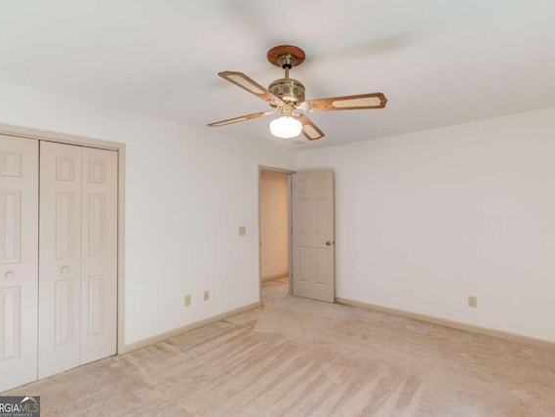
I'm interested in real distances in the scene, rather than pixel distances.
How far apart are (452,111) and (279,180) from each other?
149 inches

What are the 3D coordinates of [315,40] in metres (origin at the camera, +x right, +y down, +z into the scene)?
(0.22, -0.97, 1.79)

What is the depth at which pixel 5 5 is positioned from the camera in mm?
1563

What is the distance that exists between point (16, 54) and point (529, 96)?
3.88 m

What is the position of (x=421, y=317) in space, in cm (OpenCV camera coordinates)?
(179, 135, 379)

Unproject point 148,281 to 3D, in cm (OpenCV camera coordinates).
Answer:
(-132, 75, 327)

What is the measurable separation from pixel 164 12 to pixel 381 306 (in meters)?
3.97

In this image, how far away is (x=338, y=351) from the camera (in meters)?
2.99

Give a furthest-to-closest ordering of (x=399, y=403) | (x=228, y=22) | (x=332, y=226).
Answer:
(x=332, y=226), (x=399, y=403), (x=228, y=22)

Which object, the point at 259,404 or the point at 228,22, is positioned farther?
the point at 259,404

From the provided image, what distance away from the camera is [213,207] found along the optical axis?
3.87m

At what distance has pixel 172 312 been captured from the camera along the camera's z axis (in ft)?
11.3

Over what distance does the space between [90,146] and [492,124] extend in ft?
13.3

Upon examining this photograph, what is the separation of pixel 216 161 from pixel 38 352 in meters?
2.47

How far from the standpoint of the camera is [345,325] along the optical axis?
3.65 m

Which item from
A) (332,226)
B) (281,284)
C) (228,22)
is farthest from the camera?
(281,284)

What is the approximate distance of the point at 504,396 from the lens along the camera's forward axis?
220 centimetres

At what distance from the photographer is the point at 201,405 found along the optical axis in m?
2.20

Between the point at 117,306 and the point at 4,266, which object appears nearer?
the point at 4,266

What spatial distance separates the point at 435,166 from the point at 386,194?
2.29 feet

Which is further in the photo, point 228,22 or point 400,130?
point 400,130

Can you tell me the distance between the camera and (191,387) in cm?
243

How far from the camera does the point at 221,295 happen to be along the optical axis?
3.96m
